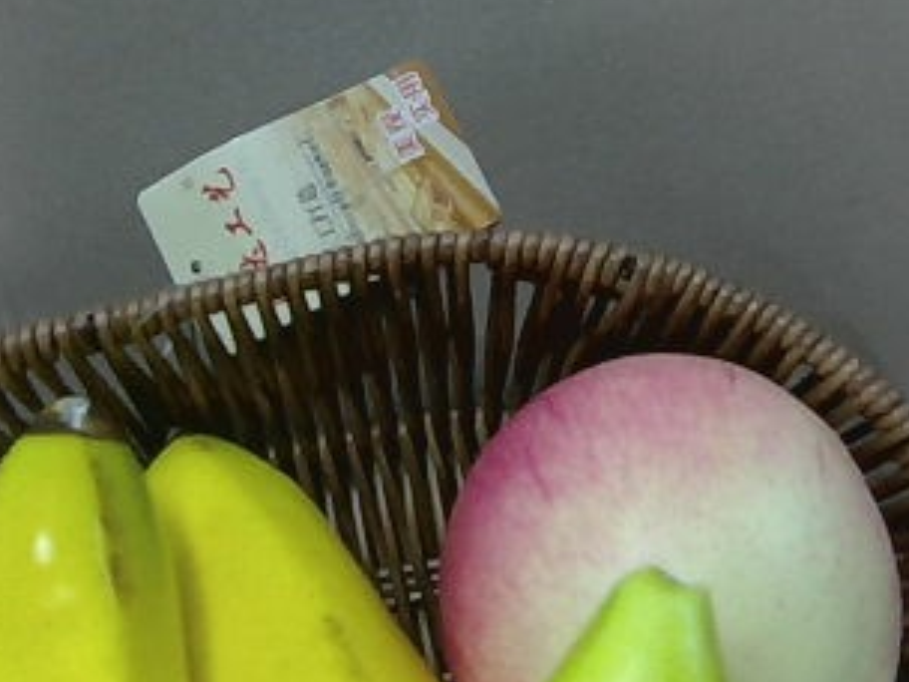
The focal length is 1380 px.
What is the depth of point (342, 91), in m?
0.316
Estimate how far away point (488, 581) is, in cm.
22.9
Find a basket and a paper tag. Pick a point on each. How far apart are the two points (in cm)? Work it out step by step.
Basket: at (369, 363), depth ≈ 28.8 cm
Paper tag: at (369, 166), depth ≈ 31.2 cm
Difference in the image plane ≈ 4.1 cm
Depth difference = 31.2 − 28.8 = 2.4 cm
Total distance = √(difference in the image plane² + depth difference²) = √(4.1² + 2.4²) = 4.8 cm
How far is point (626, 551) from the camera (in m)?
0.218
